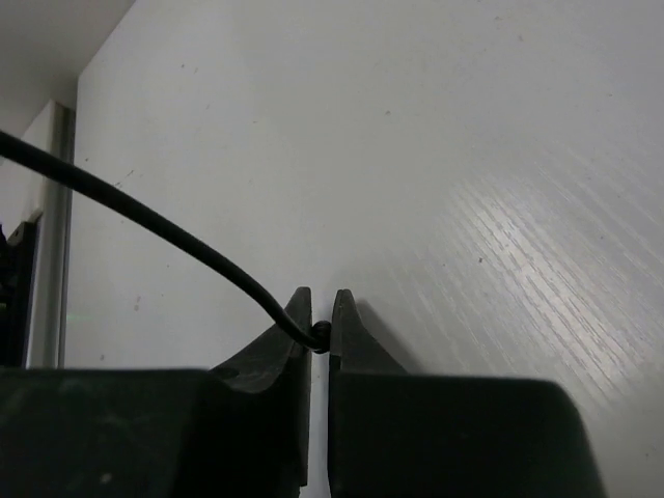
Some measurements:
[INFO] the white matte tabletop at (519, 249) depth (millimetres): 122
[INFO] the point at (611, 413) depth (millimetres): 97
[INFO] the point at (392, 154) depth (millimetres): 163
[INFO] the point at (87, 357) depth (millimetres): 254
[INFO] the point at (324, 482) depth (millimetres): 75
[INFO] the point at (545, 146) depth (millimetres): 128
